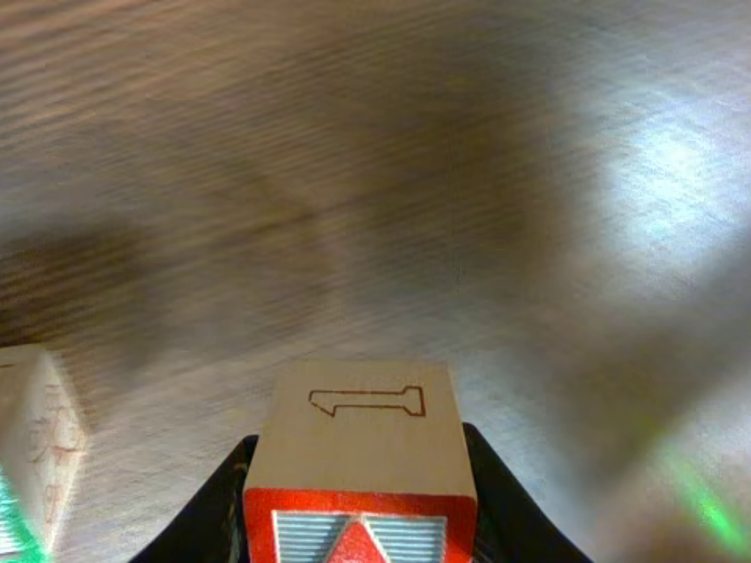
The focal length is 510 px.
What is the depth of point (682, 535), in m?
0.19
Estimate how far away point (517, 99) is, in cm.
9.9
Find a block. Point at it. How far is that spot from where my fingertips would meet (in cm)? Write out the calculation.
Where the fingertips would meet: at (341, 462), depth ≈ 9.5 cm
Block: at (362, 482), depth ≈ 6.8 cm
Ahead = object depth - fingertip depth = 6.8 - 9.5 = -2.7 cm
Right of the fingertips ≈ 0.3 cm
Down from the fingertips ≈ -0.7 cm
Distance = sqrt(ahead^2 + right^2 + down^2) = sqrt((-2.7)^2 + 0.3^2 + (-0.7)^2) = 2.8 cm
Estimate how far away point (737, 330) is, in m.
0.14
